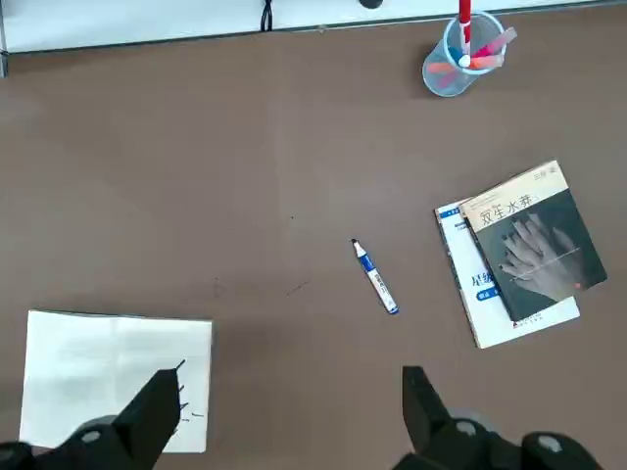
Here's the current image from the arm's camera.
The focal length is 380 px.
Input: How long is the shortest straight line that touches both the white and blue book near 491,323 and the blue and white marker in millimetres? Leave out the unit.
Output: 104
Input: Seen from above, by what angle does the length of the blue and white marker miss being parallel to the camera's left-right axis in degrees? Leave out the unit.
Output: 61
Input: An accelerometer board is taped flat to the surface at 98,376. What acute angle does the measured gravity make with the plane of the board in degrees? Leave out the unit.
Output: 89
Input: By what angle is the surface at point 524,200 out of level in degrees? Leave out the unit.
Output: 3
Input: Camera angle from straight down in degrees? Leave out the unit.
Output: 1
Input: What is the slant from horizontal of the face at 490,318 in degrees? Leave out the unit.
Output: 1
